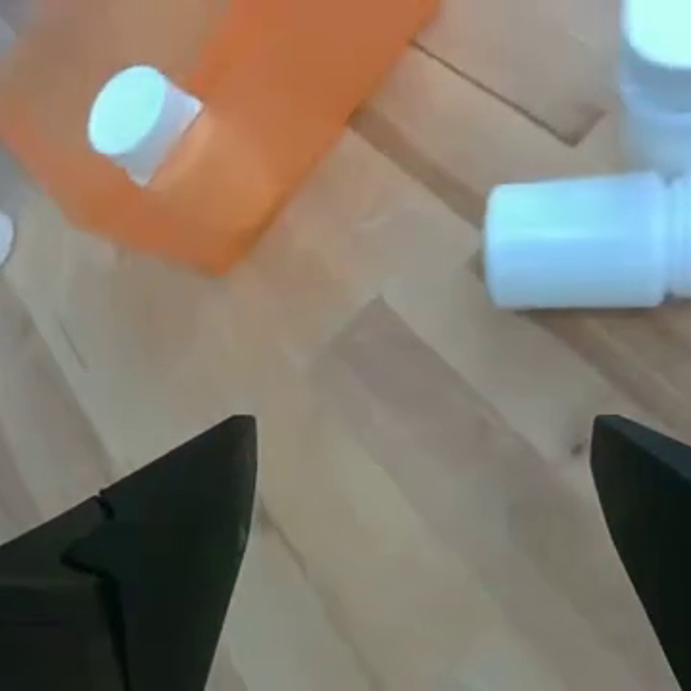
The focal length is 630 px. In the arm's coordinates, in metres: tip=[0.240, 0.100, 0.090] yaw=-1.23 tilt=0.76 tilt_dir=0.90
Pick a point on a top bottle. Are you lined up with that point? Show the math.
Top bottle: at (167, 121)
Where the gripper would land if lowered vertically: (562, 479)
Error right in the picture ≈ -0.112 m
Error up in the picture ≈ 0.121 m
Picture right, in the arm's axes = (cos(yaw), sin(yaw)) = (cos(-1.23), sin(-1.23)) = (0.334, -0.942)
Picture up, in the arm's axes = (-sin(yaw), cos(yaw)) = (0.942, 0.334)
Move = error right × picture right + error up × picture up = -0.112 × (0.334, -0.942) + 0.121 × (0.942, 0.334) = (0.077, 0.146) m
Goal = tip + move = (0.240, 0.100) + (0.077, 0.146) = (0.317, 0.246) m
Distance to move = √(0.077² + 0.146²) = 0.165 m
Lined up (within 0.02 m)? 0.165 ≥ 0.02, so no
